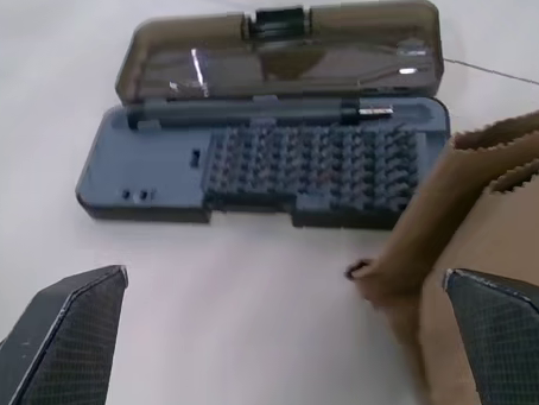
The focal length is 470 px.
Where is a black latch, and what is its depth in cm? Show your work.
Position in the image: (283, 23)
Endpoints: (247, 26), (308, 21)
Size in the image = sqrt((308 - 247)^2 + (26 - 21)^2) = 61 px
Actual size ≈ 4.3 cm
Distance from the camera = focal length * actual size / size in the image = 470 * 4.3 / 61 = 33.1 cm
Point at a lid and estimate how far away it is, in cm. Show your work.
Position in the image: (375, 48)
Endpoints: (127, 54), (441, 47)
Size in the image = sqrt((441 - 127)^2 + (54 - 47)^2) = 314 px
Actual size ≈ 21.5 cm
Distance from the camera = focal length * actual size / size in the image = 470 * 21.5 / 314 = 32.2 cm
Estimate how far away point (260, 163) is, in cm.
25.9
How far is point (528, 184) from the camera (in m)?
0.115
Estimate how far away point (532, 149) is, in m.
0.111
